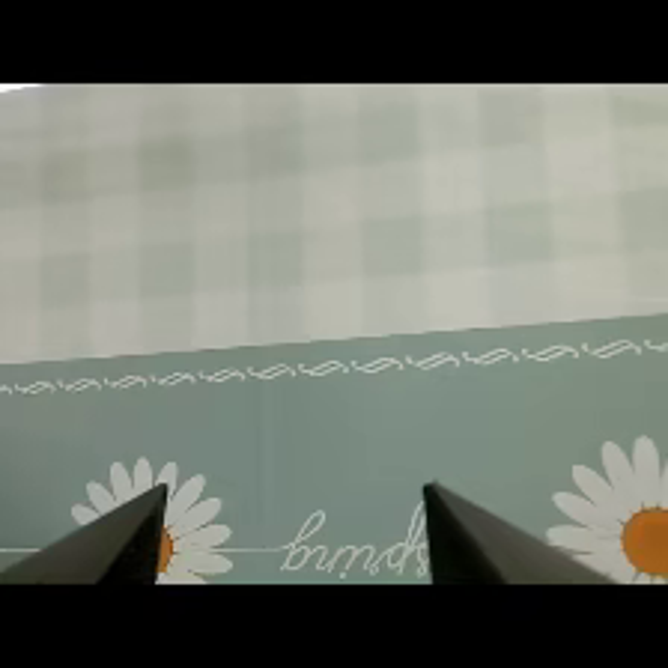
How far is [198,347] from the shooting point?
47.1 cm

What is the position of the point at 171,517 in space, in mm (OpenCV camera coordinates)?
(-79, 97, 456)

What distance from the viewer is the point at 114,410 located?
47.7cm

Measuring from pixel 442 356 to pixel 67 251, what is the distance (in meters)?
0.281

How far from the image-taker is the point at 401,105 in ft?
1.501

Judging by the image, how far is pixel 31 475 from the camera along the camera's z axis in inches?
18.97

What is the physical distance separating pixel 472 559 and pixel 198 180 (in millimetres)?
389

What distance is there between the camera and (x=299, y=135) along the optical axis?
0.473m

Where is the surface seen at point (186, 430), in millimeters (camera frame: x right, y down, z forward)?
(-70, 40, 464)

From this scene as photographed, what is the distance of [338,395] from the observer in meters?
0.445

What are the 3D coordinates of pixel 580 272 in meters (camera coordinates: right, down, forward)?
(0.179, -0.061, 0.422)

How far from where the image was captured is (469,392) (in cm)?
42.6

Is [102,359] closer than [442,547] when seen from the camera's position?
No

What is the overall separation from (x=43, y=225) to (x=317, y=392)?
245mm

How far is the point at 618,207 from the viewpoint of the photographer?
1.383 ft

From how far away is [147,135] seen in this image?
0.500 m

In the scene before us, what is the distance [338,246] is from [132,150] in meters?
0.173

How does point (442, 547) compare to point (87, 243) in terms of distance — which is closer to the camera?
point (442, 547)

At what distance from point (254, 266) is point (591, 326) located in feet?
0.719

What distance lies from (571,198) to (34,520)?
0.415 meters
